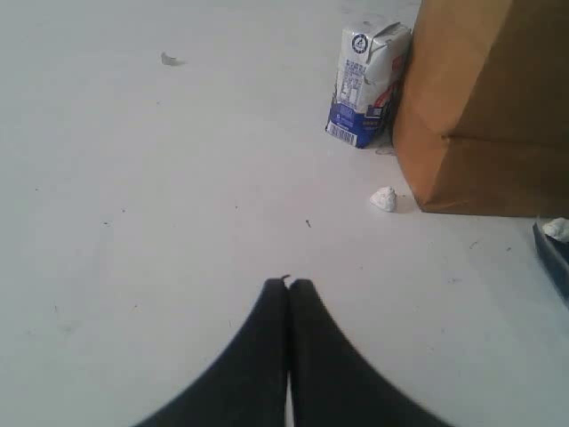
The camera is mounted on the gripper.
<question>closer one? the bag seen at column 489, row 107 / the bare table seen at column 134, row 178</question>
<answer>The bag.</answer>
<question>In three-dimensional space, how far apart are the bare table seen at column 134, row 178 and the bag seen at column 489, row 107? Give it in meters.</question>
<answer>0.258 metres.</answer>
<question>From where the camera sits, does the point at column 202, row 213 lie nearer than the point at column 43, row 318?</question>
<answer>No.</answer>
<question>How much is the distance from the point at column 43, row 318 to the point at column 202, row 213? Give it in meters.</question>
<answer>0.119 metres.</answer>
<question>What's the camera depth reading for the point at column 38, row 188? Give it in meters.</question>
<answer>0.328 metres.</answer>
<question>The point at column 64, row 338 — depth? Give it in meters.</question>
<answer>0.243 metres.</answer>
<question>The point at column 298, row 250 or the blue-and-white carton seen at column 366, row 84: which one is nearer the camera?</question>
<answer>The point at column 298, row 250.</answer>
